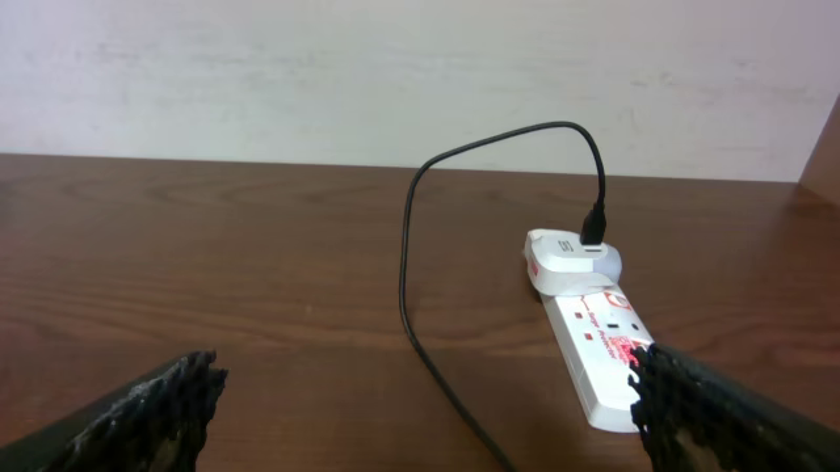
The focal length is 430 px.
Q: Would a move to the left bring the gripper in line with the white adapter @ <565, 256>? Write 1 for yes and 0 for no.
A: 0
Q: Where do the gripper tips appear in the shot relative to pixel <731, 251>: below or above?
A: below
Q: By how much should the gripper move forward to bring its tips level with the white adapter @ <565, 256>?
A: roughly 22.9 cm
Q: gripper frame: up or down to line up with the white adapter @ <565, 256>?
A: down
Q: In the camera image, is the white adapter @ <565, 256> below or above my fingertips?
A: above
